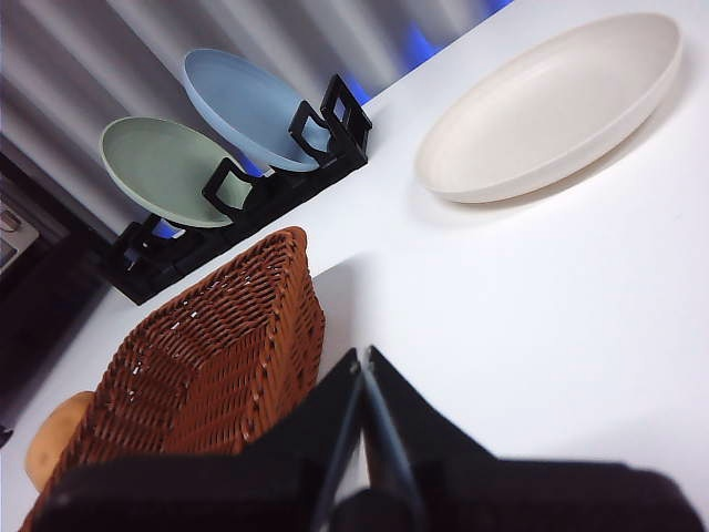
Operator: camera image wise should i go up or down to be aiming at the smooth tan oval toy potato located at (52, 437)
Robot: down
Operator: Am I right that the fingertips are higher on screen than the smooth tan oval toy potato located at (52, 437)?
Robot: yes
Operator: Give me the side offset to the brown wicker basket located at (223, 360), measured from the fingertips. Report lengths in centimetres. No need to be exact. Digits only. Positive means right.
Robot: -12
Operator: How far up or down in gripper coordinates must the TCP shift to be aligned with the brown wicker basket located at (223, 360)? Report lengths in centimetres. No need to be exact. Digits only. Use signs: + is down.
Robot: 15
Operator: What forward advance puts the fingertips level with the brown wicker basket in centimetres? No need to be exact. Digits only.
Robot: 24
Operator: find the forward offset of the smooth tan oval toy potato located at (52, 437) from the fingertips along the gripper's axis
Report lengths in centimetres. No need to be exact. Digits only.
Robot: 21
